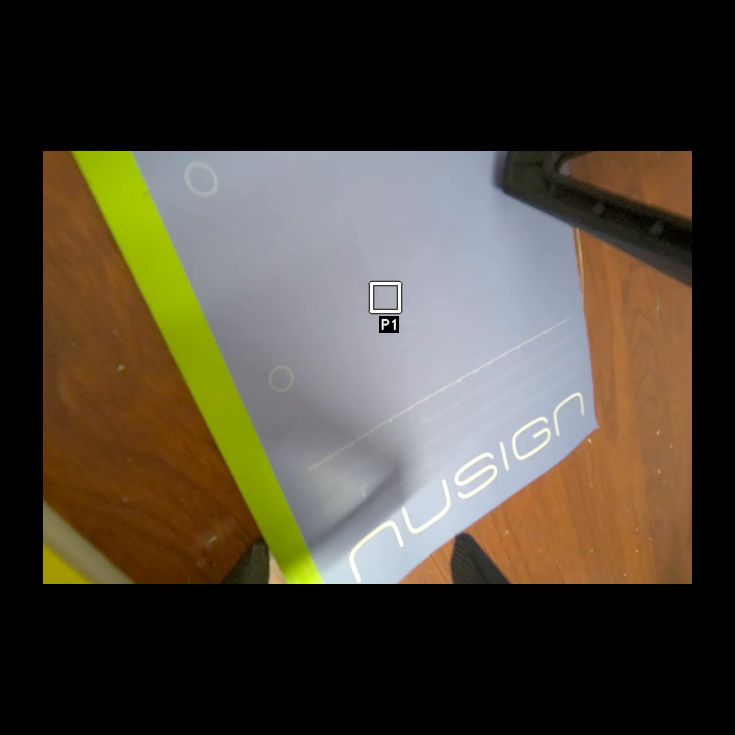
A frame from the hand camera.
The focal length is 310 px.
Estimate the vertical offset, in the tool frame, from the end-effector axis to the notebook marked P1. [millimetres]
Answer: up 61
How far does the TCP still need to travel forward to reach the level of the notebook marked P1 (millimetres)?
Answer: 36
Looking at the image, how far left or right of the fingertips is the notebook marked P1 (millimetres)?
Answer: right 6
